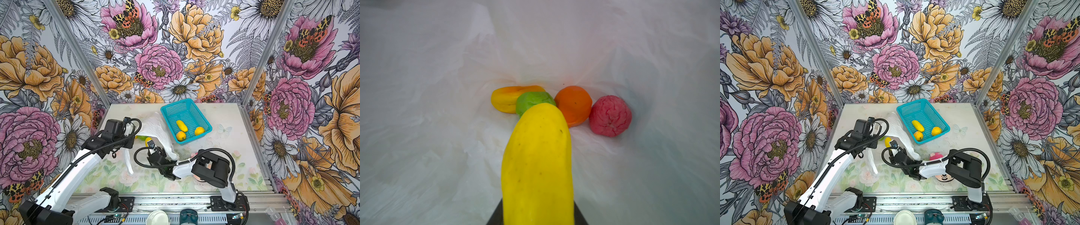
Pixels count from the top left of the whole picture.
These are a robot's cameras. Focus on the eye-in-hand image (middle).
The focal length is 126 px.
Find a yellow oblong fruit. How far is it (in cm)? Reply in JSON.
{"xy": [537, 165], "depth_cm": 7.1}
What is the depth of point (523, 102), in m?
0.22
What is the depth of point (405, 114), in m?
0.28
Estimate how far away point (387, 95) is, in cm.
32.6
